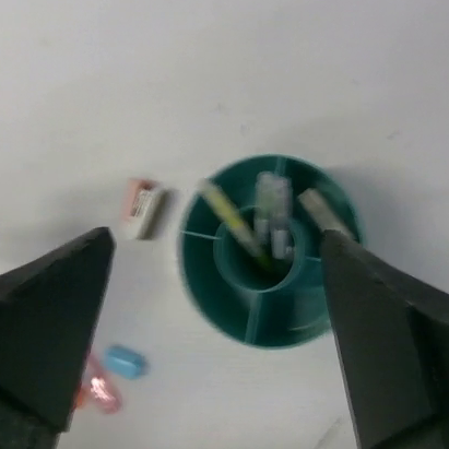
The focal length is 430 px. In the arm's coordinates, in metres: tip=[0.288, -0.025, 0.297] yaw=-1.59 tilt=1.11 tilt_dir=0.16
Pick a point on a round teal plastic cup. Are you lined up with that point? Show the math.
Round teal plastic cup: at (259, 320)
Where the gripper would land if it went straight down: (307, 257)
Gap right in the picture ~ -0.045 m
Gap up in the picture ~ -0.047 m
Picture right, in the arm's axes = (cos(yaw), sin(yaw)) = (cos(-1.59), sin(-1.59)) = (-0.019, -1.000)
Picture up, in the arm's axes = (-sin(yaw), cos(yaw)) = (1.000, -0.019)
Move = gap right * picture right + gap up * picture up = -0.045 * (-0.019, -1.000) + (-0.047) * (1.000, -0.019) = (-0.046, 0.046) m
New position = tip + move = (0.288, -0.025) + (-0.046, 0.046) = (0.242, 0.021) m
Distance to move = sqrt((-0.046)**2 + 0.046**2) = 0.065 m
Lined up (within 0.02 m)? 0.065 >= 0.02, so no
